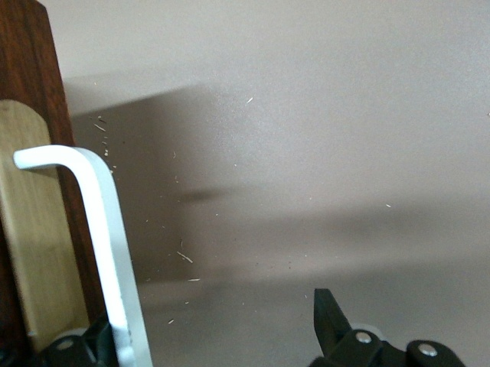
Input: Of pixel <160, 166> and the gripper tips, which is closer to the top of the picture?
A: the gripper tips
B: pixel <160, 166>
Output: B
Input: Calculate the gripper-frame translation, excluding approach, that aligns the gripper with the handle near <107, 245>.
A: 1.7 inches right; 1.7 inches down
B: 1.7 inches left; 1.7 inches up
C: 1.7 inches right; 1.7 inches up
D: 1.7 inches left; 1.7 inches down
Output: B
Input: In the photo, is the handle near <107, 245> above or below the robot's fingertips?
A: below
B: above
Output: B
